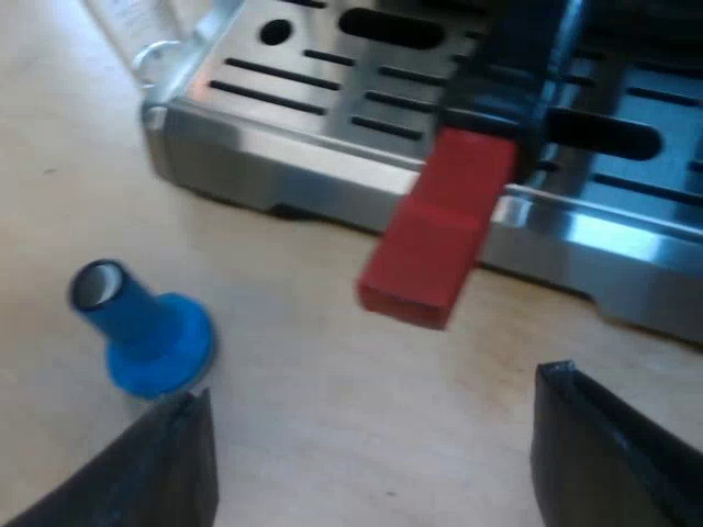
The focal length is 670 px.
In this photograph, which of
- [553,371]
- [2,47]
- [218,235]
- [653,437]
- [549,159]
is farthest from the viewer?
[2,47]

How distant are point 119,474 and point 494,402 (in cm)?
22.9

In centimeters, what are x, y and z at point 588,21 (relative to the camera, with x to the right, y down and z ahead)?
(10.4, -11.7, 31.0)

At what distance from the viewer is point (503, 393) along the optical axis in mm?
292

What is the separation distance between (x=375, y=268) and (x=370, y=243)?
0.629ft

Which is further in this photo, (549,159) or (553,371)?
(549,159)

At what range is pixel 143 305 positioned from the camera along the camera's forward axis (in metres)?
0.282

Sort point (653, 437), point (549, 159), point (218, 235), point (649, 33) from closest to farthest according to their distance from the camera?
point (653, 437) → point (549, 159) → point (649, 33) → point (218, 235)

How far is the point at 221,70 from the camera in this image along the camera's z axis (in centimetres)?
33.6

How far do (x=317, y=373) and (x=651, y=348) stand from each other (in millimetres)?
147

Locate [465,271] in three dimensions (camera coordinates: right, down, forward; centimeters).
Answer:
(2.3, -0.1, 14.8)

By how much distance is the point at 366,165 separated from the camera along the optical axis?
0.296m

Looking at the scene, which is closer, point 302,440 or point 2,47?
point 302,440

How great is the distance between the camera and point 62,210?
1.270 ft

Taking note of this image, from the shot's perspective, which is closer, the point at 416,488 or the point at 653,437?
the point at 653,437

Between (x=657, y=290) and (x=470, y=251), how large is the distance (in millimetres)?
145

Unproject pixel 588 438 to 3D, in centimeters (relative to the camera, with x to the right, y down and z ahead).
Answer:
(3.2, 2.3, 9.4)

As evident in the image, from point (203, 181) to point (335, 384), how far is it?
4.99 inches

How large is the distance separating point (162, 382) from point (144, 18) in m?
0.210

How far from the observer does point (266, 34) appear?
1.141 ft

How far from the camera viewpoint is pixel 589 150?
284 mm

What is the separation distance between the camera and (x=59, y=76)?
0.444m

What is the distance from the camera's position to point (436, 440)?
0.287m
